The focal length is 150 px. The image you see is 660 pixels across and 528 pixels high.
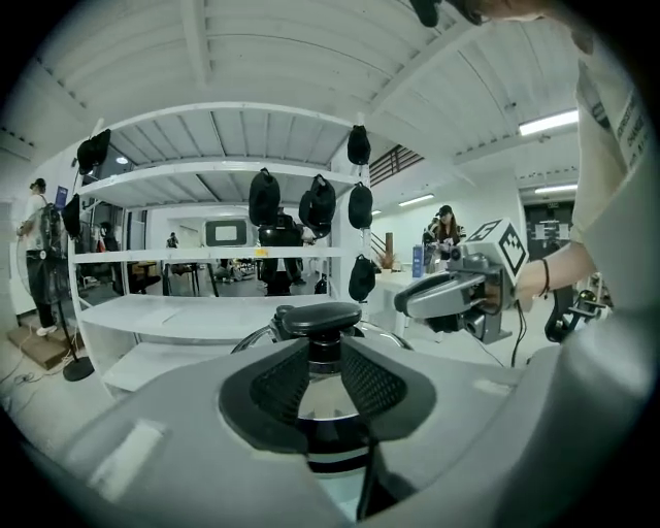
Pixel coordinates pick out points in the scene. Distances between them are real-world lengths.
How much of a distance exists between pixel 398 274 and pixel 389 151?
4037 mm

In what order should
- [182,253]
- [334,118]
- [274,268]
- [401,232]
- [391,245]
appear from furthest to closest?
[401,232] > [391,245] > [274,268] > [334,118] > [182,253]

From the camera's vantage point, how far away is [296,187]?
92.0cm

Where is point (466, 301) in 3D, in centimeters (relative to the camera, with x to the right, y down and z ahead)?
(14.5, 4.1, 12.5)

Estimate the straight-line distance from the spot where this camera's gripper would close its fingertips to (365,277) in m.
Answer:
0.737

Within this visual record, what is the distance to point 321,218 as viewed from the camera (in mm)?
744

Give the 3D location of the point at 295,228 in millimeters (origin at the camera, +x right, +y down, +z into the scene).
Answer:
(-368, -414, 1883)

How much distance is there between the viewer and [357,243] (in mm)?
1351

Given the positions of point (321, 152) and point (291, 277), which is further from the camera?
point (291, 277)

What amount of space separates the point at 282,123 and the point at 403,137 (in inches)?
76.32

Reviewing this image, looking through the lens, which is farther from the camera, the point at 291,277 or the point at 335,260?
the point at 291,277

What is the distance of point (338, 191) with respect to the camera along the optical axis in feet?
3.221

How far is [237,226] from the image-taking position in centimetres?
81.5

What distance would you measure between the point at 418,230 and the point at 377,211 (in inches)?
74.65

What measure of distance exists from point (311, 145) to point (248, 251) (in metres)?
0.998

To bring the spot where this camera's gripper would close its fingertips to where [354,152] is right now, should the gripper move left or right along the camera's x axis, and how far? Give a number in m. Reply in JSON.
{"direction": "right", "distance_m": 0.164}

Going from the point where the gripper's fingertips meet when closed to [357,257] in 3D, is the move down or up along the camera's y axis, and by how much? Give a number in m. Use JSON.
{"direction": "up", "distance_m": 0.079}

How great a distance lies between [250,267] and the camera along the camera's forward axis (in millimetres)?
3992

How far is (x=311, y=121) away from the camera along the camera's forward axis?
0.791 meters

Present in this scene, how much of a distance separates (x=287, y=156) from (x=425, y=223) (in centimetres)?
426.6

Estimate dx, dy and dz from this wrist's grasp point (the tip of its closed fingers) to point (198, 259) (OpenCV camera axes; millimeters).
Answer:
(-592, -65, 495)

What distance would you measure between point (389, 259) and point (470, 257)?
1.399 metres

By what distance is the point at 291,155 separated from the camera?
3.947ft

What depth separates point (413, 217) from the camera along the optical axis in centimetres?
434.4

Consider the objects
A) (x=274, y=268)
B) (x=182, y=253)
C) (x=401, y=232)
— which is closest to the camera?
(x=182, y=253)

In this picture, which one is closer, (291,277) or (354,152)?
(354,152)

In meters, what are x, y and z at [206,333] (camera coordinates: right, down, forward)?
(-0.603, 0.367, 0.641)
